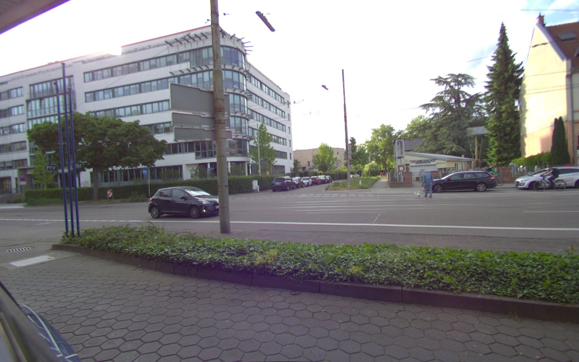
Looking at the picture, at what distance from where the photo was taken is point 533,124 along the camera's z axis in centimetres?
3384

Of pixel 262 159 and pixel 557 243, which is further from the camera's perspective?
pixel 262 159

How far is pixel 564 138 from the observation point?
26210 millimetres

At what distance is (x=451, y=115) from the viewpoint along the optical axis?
7407cm

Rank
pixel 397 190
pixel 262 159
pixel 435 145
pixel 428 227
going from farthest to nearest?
pixel 435 145, pixel 262 159, pixel 397 190, pixel 428 227

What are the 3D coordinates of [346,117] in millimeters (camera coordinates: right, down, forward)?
(6200, -6090, 30089)

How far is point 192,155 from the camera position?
4213 cm

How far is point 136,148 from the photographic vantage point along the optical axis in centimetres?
3073

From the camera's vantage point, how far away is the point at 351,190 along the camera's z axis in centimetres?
2940

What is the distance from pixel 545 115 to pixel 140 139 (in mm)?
42236

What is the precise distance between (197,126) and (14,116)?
6461 cm

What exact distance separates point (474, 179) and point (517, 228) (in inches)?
627

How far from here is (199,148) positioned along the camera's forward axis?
4164 centimetres

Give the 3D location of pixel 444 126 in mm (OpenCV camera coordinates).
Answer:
(38573, -12498, 72497)

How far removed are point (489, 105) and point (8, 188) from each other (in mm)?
79703

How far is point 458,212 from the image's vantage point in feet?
37.6

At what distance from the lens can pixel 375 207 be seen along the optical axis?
14.7 m

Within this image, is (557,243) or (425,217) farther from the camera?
(425,217)

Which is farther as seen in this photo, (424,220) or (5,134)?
(5,134)

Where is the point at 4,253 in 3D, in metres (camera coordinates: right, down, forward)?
(-7.58, 1.93, 8.13)

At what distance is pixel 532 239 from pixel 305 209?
10057 millimetres

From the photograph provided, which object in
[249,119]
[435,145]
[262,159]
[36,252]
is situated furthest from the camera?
[435,145]

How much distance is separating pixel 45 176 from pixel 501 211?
175ft
